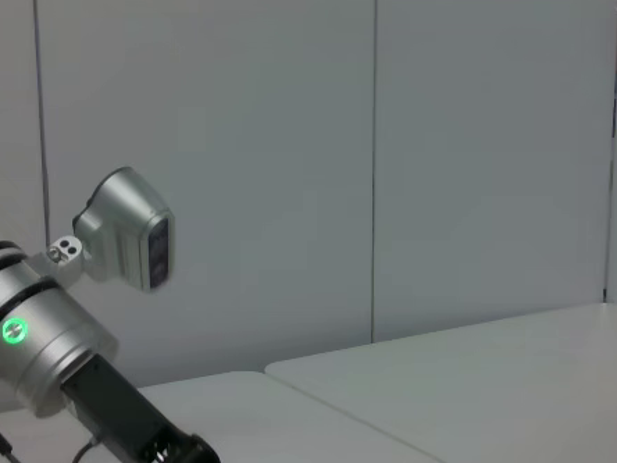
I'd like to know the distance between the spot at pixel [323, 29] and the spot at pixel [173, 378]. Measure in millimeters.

417 mm

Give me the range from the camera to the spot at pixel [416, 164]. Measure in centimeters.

102.8 cm

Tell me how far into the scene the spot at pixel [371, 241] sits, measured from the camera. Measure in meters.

1.017 m

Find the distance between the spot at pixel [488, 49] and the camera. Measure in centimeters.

104.6 cm

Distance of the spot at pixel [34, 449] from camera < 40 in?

yes

